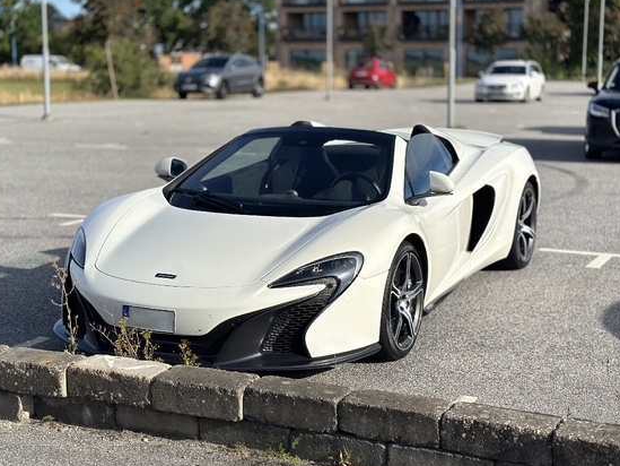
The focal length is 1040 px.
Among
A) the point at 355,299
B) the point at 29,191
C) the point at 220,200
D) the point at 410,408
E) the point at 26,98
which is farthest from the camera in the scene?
the point at 26,98

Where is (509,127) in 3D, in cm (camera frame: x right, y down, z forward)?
(444, -235, 2320)

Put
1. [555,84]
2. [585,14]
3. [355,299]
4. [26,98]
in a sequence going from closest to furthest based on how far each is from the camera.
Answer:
[355,299]
[26,98]
[555,84]
[585,14]

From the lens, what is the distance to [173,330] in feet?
16.0

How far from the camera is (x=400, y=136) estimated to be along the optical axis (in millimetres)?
6645

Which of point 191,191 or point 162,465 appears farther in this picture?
point 191,191

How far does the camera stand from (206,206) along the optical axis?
590cm

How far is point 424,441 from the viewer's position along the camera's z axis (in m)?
3.95

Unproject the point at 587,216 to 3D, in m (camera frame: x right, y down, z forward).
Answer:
(2.76, -0.16, 10.38)

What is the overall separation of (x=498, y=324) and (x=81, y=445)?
293 cm

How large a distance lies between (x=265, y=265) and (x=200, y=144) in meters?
13.7

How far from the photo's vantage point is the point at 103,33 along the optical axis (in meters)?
41.0

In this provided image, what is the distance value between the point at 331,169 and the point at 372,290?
1.26 meters

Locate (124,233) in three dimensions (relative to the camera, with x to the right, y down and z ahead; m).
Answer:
(-1.00, 0.00, 5.61)

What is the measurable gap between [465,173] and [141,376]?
323 centimetres

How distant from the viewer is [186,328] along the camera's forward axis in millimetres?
4856

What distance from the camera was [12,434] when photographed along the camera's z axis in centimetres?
446

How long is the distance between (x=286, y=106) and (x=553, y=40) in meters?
47.5

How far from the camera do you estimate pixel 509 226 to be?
7414 millimetres

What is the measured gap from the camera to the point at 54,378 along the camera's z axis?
449 centimetres

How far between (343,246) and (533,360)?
1286 millimetres

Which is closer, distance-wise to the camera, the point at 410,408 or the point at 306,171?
the point at 410,408

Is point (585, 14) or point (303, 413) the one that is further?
point (585, 14)
